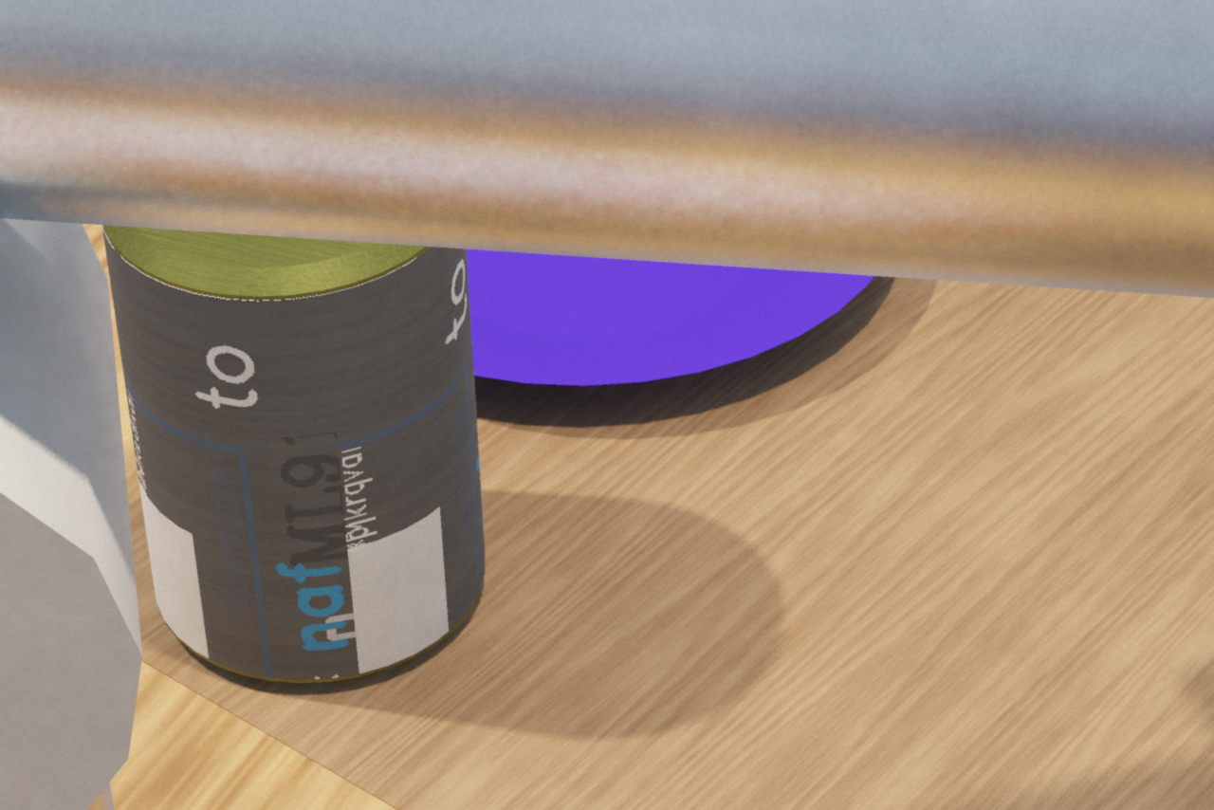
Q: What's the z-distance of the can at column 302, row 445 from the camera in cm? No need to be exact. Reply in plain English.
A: It's about 64 centimeters away.
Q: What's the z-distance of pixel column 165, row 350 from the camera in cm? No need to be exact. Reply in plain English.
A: It's about 64 centimeters away.
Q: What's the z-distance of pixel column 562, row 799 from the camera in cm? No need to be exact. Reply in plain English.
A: It's about 66 centimeters away.
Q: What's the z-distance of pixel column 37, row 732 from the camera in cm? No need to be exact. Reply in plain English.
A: It's about 45 centimeters away.
